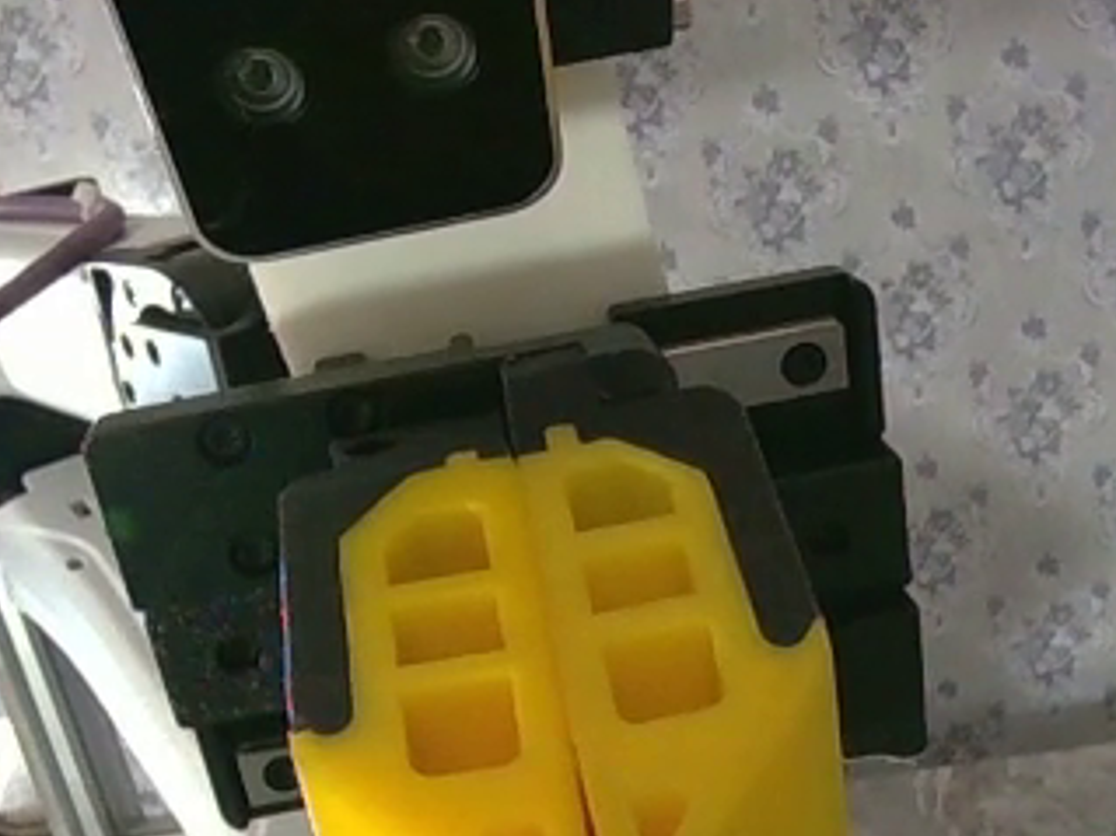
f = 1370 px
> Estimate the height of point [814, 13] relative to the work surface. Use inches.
14.5 inches
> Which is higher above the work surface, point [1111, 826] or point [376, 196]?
point [376, 196]
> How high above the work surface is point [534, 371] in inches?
14.1 inches
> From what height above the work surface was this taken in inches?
15.6 inches
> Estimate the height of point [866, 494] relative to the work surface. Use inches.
13.0 inches
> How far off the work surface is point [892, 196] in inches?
11.0 inches
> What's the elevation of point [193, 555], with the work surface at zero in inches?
13.4 inches
